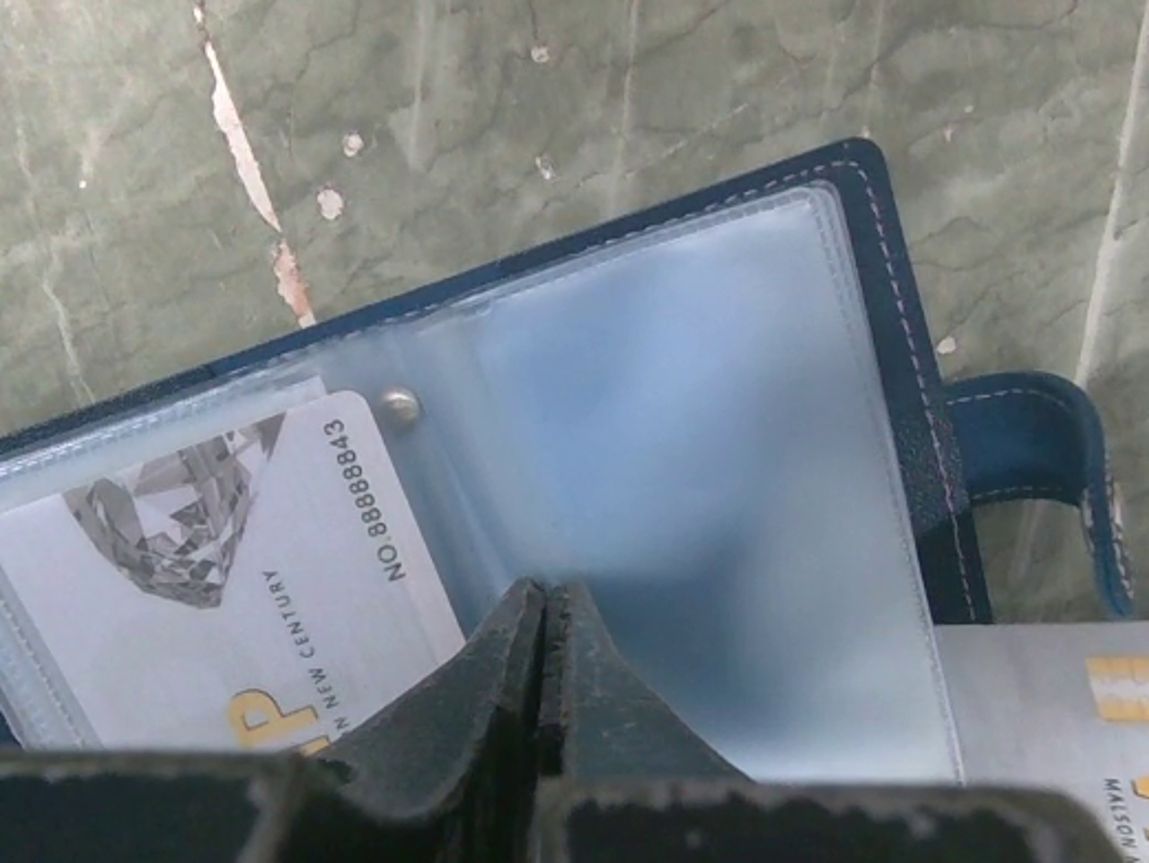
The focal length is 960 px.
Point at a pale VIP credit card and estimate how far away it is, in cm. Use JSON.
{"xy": [223, 581], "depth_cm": 14.1}
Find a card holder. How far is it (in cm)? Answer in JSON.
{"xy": [678, 433], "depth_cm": 14.3}
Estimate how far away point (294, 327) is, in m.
0.14
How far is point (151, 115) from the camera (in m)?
0.13
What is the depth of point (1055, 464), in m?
0.15
